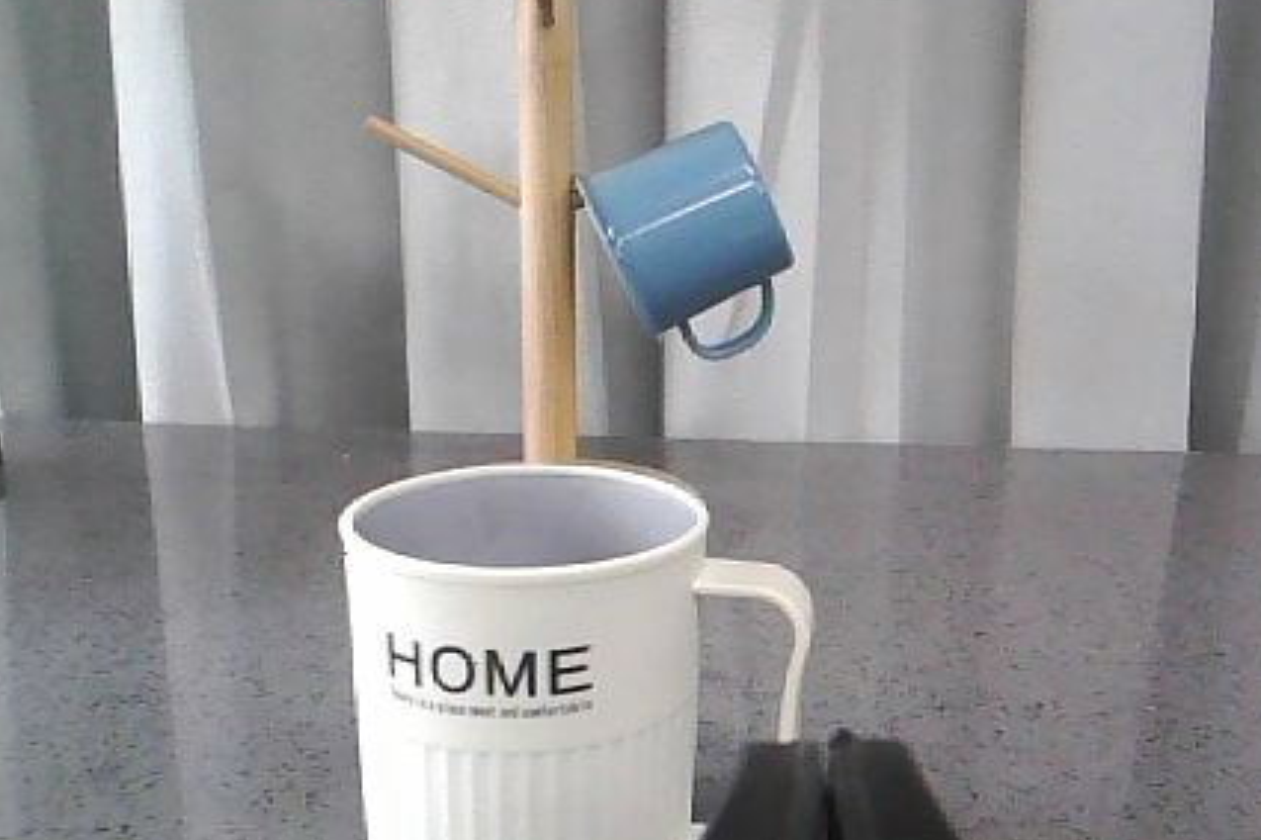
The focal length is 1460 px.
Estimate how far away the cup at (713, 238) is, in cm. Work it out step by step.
Real span ≈ 6.9 cm
Edges: (623, 284), (774, 208)
Span in the image = √((774 − 623)² + (284 − 208)²) = 169 px
Depth = focal length × real span ÷ span in the image = 1460 × 6.9 ÷ 169 = 59.6 cm
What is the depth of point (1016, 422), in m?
0.80
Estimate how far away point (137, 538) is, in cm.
58.9
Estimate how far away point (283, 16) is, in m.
0.74
